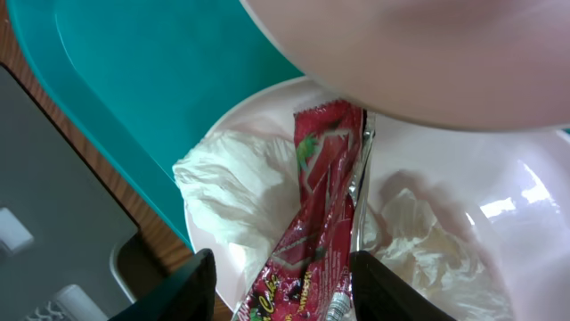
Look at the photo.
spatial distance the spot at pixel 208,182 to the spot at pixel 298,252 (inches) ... 2.0
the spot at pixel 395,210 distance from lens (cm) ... 11.4
